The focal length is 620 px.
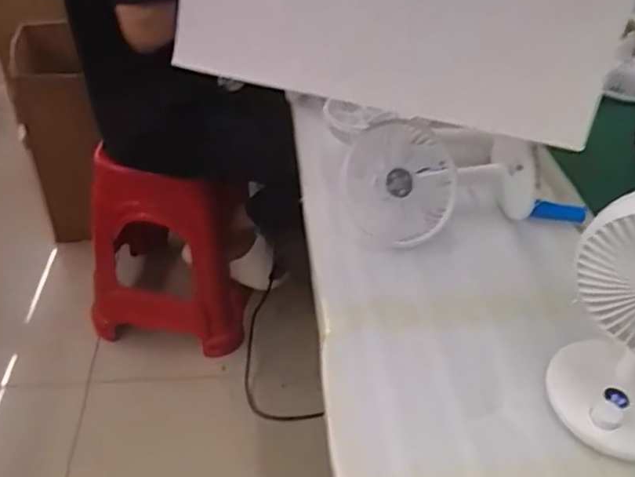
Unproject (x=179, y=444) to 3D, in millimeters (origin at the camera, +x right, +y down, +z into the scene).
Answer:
(-310, 464, 1393)

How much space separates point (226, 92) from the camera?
128.7 cm

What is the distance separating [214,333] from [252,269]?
7.34 inches

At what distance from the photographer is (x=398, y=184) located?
25.86 inches

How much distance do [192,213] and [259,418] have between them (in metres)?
0.498

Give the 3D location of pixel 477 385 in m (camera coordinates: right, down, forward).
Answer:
(0.138, 0.127, 0.529)

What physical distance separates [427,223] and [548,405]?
0.228 m

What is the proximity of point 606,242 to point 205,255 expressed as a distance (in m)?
1.214

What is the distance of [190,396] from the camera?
1.480 metres

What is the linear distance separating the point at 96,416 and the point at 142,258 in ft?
1.835

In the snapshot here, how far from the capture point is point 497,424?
0.502m

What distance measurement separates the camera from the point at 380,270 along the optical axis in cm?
68.1

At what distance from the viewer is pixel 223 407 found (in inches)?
57.27

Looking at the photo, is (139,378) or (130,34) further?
(139,378)

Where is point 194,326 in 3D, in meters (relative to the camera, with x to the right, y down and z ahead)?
(-0.317, 0.228, 1.597)

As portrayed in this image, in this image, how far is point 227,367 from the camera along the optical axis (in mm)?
1530

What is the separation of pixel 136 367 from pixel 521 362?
1223mm

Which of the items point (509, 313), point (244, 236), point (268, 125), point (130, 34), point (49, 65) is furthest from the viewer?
point (49, 65)

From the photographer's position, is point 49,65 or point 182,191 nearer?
point 182,191

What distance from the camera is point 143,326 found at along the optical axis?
162.9 cm

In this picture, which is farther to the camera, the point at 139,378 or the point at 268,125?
the point at 139,378

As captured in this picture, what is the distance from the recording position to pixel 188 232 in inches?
58.22

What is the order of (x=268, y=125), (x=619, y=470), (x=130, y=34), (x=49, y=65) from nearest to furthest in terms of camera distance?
1. (x=619, y=470)
2. (x=130, y=34)
3. (x=268, y=125)
4. (x=49, y=65)
